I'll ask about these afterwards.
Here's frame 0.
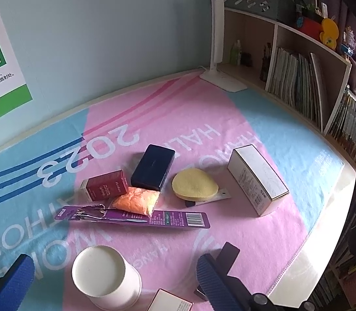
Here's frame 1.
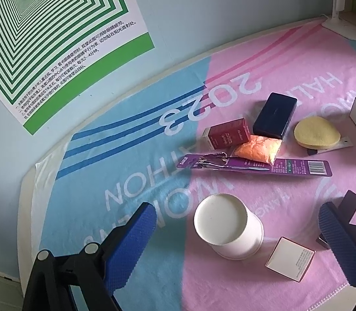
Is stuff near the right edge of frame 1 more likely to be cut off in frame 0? no
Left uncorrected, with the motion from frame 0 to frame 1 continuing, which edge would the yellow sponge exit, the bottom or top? top
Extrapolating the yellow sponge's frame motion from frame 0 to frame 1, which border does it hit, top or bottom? top
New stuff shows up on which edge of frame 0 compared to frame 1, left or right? right
